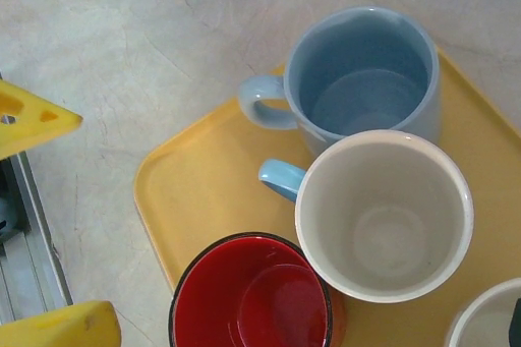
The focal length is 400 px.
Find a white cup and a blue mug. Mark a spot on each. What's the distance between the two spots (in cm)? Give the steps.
White cup: at (385, 210), depth ≈ 28.1 cm
Blue mug: at (361, 72), depth ≈ 31.7 cm
Offset in the image plane ≈ 10.6 cm
Depth offset = 31.7 - 28.1 = 3.6 cm
Straight-line distance = √(offset in the image plane² + depth offset²) = √(10.6² + 3.6²) = 11.2 cm
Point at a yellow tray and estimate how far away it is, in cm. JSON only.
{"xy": [198, 191], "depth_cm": 32.7}
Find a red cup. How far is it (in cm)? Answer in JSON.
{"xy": [257, 324], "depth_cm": 27.9}
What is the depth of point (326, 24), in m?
0.25
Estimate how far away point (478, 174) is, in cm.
28.3
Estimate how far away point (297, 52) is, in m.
0.25
